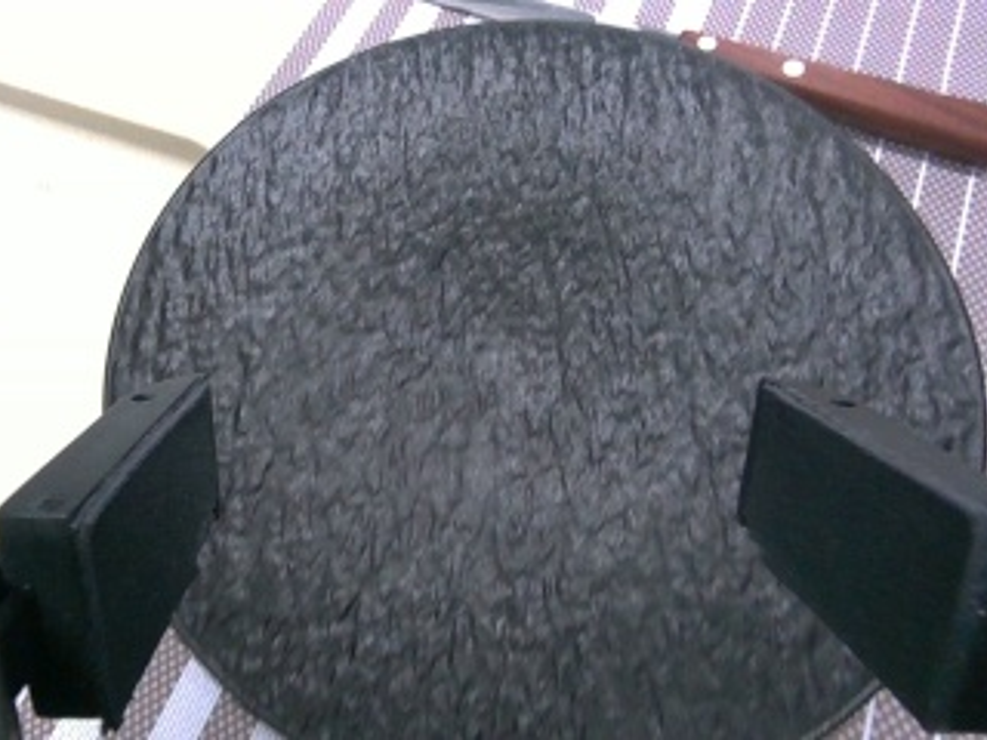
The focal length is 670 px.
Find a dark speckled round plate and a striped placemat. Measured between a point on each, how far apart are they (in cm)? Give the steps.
Dark speckled round plate: at (491, 266), depth ≈ 18.6 cm
Striped placemat: at (982, 50), depth ≈ 21.6 cm
Gap in the image plane ≈ 17.9 cm
Depth gap = 21.6 − 18.6 = 3.0 cm
Distance = √(gap in the image plane² + depth gap²) = √(17.9² + 3.0²) = 18.1 cm
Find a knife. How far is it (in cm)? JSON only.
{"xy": [954, 127], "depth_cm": 19.0}
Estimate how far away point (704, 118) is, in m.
0.189
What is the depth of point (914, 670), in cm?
7.0
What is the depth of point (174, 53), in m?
0.250
